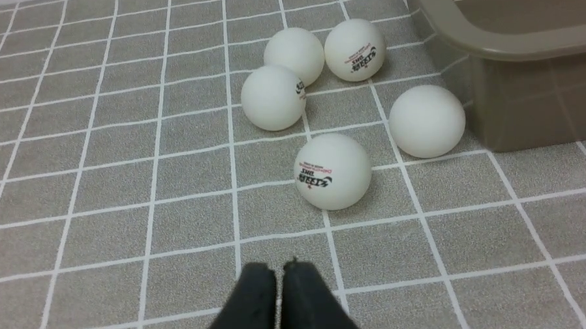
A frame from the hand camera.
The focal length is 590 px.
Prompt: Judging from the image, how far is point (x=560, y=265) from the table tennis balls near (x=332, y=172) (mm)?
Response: ~113 mm

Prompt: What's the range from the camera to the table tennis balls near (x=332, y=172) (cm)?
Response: About 29.7 cm.

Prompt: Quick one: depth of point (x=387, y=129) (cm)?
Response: Point (x=387, y=129) sits about 35.9 cm away.

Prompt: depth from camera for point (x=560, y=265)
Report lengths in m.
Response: Point (x=560, y=265) sits about 0.280 m away.

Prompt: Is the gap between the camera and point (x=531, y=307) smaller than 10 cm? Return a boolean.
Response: false

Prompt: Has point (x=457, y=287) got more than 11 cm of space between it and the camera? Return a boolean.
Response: true

